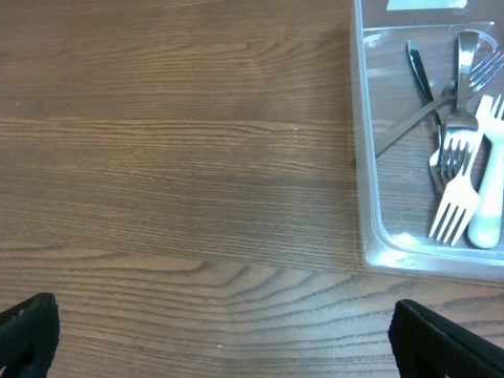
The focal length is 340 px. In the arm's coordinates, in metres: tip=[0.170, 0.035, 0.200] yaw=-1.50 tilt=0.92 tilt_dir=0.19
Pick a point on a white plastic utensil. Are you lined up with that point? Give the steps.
White plastic utensil: at (502, 126)
Where the gripper would land if lowered vertically: (262, 341)
Gap right in the picture ≈ 0.238 m
Gap up in the picture ≈ 0.191 m
Picture right, in the arm's axes = (cos(yaw), sin(yaw)) = (cos(-1.50), sin(-1.50)) = (0.071, -0.997)
Picture up, in the arm's axes = (-sin(yaw), cos(yaw)) = (0.997, 0.071)
Move = gap right * picture right + gap up * picture up = 0.238 * (0.071, -0.997) + 0.191 * (0.997, 0.071) = (0.207, -0.224) m
New position = tip + move = (0.170, 0.035) + (0.207, -0.224) = (0.377, -0.189) m
Distance to move = sqrt(0.207^2 + (-0.224)^2) = 0.305 m
Lined up (within 0.02 m)? 0.305 >= 0.02, so no
